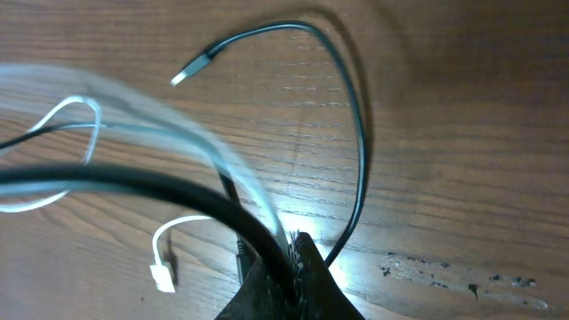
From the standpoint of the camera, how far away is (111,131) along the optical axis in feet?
0.742

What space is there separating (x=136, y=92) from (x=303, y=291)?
7.97 inches

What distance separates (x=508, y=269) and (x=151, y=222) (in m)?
0.237

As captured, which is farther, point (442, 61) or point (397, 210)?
point (397, 210)

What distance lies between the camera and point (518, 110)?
0.137 meters

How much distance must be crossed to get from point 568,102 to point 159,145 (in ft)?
0.775

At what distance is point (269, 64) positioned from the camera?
0.174 meters

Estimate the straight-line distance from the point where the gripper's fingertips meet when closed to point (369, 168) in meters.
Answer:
0.091

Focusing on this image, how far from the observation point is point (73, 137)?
0.242 m

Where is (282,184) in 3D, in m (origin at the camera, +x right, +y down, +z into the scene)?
(0.000, 0.017, 0.185)

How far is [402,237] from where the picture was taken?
166mm

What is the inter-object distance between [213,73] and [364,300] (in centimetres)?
17.4

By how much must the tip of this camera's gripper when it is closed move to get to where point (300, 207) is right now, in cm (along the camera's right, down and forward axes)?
(1.2, -0.4, 8.9)

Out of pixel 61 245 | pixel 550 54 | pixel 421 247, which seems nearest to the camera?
pixel 550 54

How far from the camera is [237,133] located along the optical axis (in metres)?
0.189

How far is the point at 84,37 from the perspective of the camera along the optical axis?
0.219m

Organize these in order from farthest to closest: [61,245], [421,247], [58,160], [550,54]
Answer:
[61,245] → [58,160] → [421,247] → [550,54]

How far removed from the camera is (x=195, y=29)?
18.6 centimetres

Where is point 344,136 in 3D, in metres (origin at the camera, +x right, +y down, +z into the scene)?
(0.036, -0.013, 0.167)

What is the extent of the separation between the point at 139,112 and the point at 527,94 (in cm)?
23.6

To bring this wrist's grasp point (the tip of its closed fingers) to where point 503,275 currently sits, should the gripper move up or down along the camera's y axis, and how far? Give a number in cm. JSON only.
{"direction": "down", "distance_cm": 2.7}

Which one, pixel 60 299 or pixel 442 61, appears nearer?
pixel 442 61

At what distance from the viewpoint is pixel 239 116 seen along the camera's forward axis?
0.612 feet

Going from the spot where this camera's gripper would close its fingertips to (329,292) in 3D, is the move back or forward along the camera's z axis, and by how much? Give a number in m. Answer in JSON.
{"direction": "back", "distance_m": 0.034}

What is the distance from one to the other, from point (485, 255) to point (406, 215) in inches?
1.74

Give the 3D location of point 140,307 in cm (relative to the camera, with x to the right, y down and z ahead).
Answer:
(-12.4, 13.1, 25.3)

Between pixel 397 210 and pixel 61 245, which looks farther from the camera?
pixel 61 245
